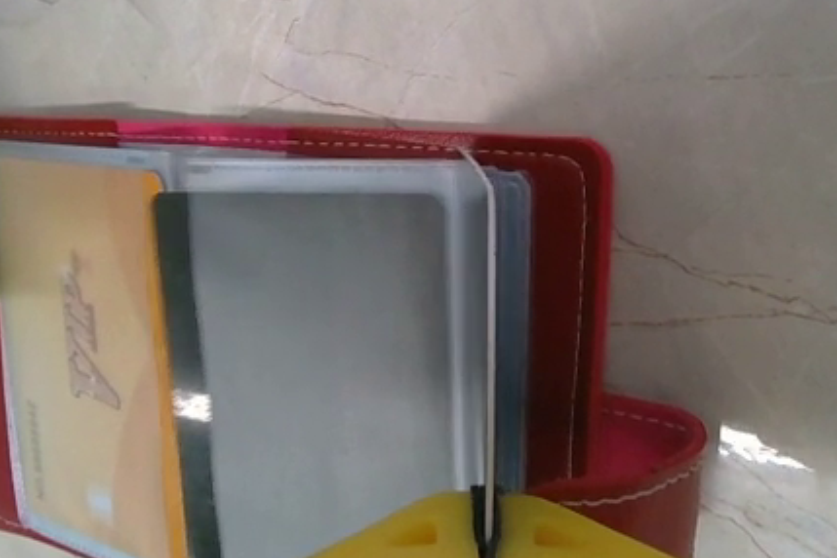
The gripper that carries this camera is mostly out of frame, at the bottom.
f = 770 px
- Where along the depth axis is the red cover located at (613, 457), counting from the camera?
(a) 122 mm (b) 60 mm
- (a) 122 mm
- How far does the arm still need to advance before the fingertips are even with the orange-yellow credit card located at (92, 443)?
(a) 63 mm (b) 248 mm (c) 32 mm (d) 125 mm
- (a) 63 mm
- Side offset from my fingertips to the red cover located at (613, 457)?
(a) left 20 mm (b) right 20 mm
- (b) right 20 mm
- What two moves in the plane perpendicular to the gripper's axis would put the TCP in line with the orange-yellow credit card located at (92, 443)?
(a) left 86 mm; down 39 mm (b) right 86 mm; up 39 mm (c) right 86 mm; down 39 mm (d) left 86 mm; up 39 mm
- (a) left 86 mm; down 39 mm
